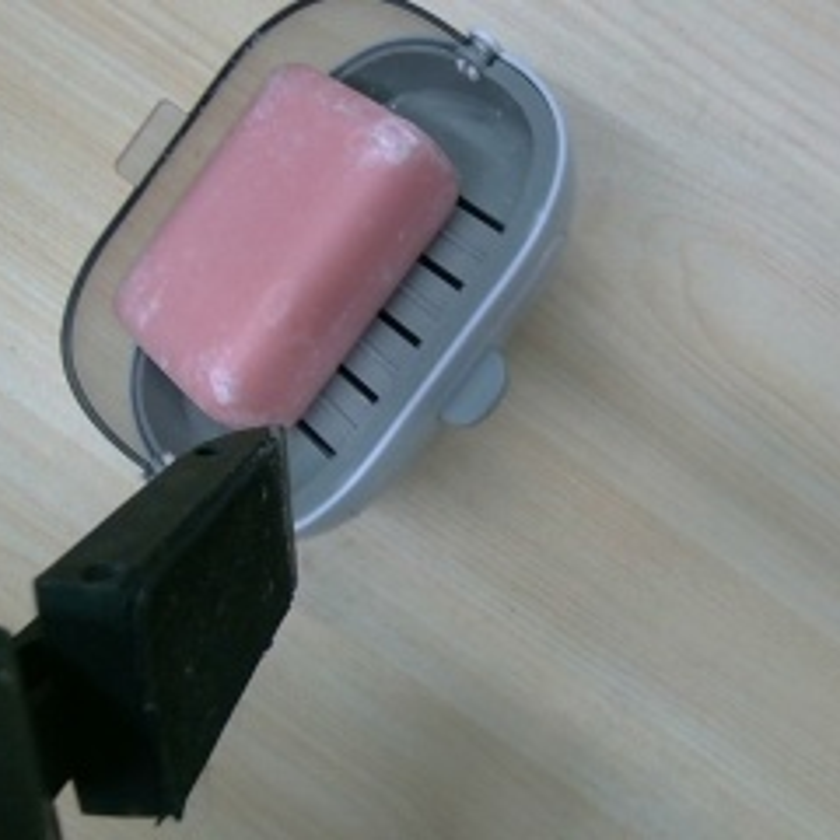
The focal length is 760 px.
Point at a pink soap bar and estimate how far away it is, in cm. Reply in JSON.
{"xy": [306, 218], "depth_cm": 16.3}
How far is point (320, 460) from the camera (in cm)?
18.5
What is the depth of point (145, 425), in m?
0.18
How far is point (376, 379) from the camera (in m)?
0.18
